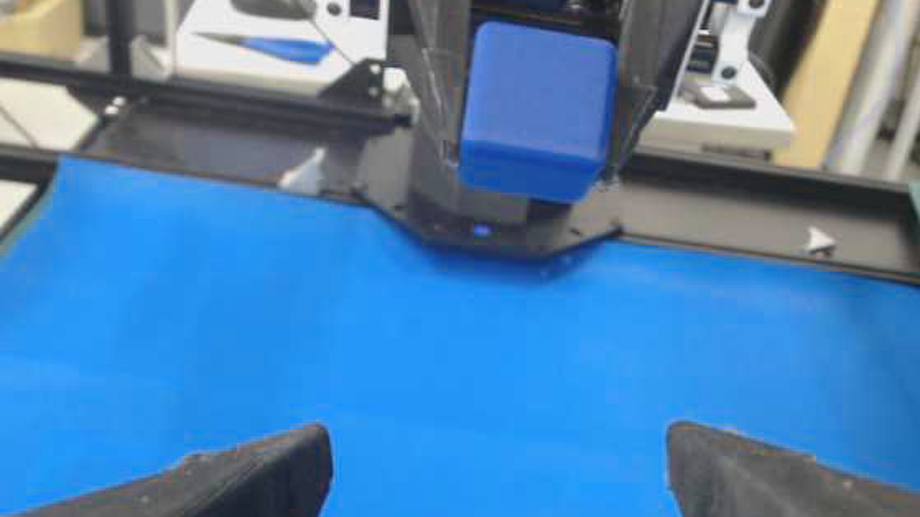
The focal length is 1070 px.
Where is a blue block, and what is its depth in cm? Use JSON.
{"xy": [535, 134], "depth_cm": 30.1}
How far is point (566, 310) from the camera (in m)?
0.70
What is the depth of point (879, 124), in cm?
248.1
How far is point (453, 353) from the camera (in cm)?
64.4
